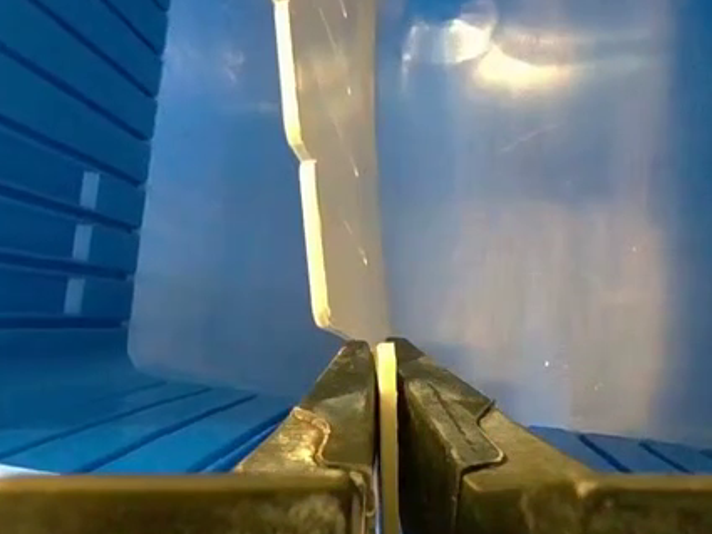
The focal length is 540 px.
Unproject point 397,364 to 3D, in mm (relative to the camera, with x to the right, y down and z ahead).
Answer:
(7, 16, 92)

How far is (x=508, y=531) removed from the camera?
1.92 inches

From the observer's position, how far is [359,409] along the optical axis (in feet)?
0.24

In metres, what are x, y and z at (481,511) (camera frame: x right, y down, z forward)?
(0.013, 0.025, 0.054)

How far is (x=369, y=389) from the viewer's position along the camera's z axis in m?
0.08

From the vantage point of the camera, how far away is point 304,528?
35 mm

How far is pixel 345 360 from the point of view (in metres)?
0.09

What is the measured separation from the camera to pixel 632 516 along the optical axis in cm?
3.6

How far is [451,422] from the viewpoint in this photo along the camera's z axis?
2.78 inches

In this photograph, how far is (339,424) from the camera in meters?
0.07

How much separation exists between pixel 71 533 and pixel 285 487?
1.5 centimetres

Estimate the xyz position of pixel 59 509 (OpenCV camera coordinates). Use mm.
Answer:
(-19, 16, 34)

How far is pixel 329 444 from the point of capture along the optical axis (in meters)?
0.06
